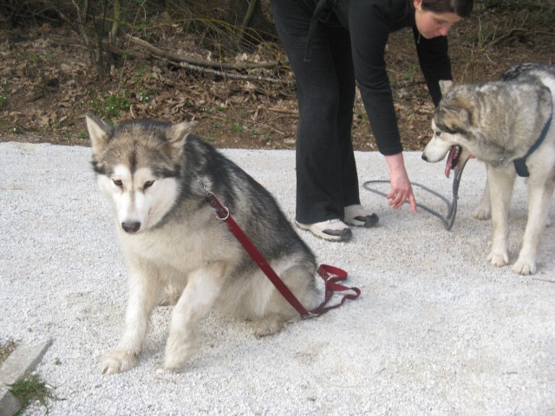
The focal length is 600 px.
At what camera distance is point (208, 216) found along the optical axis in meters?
3.04

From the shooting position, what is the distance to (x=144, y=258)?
3.07m

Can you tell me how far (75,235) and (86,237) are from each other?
0.11 meters

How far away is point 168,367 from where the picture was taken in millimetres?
3020

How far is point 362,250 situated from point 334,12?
6.02 ft

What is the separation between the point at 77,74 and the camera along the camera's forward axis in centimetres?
1003

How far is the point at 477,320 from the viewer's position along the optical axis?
146 inches

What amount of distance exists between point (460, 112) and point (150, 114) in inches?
226

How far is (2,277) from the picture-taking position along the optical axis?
3.96 meters

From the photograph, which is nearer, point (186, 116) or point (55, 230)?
point (55, 230)

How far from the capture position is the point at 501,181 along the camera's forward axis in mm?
4672

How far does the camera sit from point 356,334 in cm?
347

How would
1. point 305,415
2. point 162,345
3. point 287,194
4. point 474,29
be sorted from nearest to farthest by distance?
point 305,415
point 162,345
point 287,194
point 474,29

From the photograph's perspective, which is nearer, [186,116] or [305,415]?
[305,415]

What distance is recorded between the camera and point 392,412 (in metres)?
2.82

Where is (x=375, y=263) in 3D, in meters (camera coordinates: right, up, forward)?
(0.74, -0.43, 4.54)

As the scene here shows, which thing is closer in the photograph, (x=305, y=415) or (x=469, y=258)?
(x=305, y=415)

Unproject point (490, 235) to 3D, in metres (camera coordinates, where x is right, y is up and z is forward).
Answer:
(1.86, -0.24, 5.21)

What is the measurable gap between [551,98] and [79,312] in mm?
3647

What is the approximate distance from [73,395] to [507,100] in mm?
3526

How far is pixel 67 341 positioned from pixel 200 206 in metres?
1.09

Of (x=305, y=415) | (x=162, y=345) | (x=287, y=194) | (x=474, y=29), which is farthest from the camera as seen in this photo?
(x=474, y=29)

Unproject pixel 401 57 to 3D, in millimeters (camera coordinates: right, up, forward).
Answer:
(2428, 2957, 11703)
